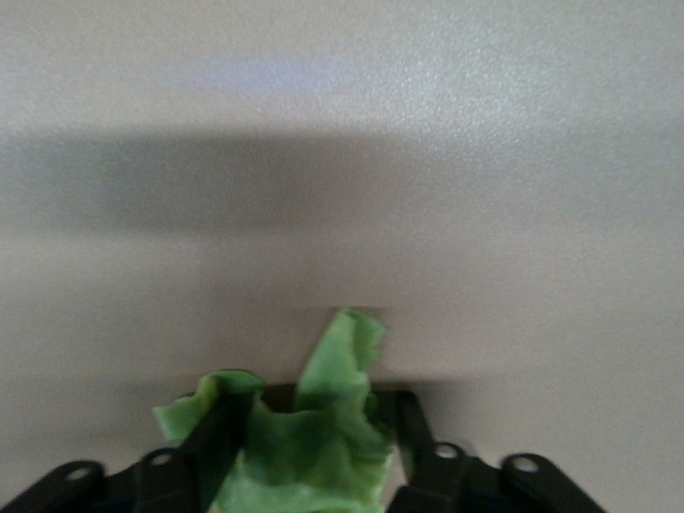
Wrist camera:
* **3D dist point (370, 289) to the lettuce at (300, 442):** 0.05 meters.
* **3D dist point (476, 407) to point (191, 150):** 0.13 meters.
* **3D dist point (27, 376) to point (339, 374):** 0.11 meters.
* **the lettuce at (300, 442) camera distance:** 0.13 meters.
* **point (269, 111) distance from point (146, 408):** 0.11 meters.
